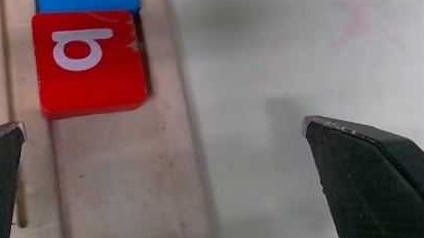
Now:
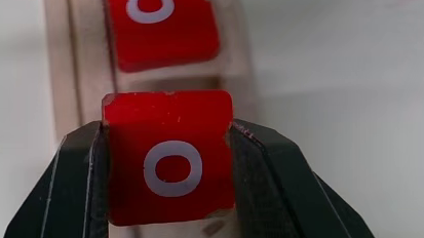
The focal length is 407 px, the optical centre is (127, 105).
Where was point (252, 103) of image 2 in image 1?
[191, 149]
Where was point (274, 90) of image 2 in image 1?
[213, 136]
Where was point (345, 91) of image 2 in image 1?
[284, 135]
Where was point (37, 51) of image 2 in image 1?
out of view
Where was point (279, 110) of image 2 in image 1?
[218, 156]
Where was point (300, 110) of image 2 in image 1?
[239, 155]
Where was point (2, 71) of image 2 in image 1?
out of view
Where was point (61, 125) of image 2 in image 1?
out of view
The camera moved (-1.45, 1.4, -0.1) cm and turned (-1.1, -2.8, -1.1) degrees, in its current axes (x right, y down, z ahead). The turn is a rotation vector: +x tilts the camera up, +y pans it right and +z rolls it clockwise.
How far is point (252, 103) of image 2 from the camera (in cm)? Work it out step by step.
In image 1: (191, 149)
Lens distortion: small
With the camera's turn undone = (191, 149) rotated by (1.1, 2.8, 1.1) degrees = (211, 143)
Parallax in x = 211 - 252 = -41 px
Pixels from centre = 211 - 127 = 84 px
Depth = (focal length × move right - pixels from centre × move ahead) / parallax = (407 × (-1.45) - 84 × (-0.1)) / (-41) = (-590.15 - (-8.4)) / (-41) = -581.75 / (-41) = 14.2 cm
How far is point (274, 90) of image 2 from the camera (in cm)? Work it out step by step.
In image 1: (213, 136)
Lens distortion: small
With the camera's turn undone = (213, 136) rotated by (1.1, 2.8, 1.1) degrees = (233, 130)
Parallax in x = 233 - 274 = -41 px
Pixels from centre = 233 - 127 = 106 px
Depth = (focal length × move right - pixels from centre × move ahead) / parallax = (407 × (-1.45) - 106 × (-0.1)) / (-41) = (-590.15 - (-10.6)) / (-41) = -579.55 / (-41) = 14.1 cm
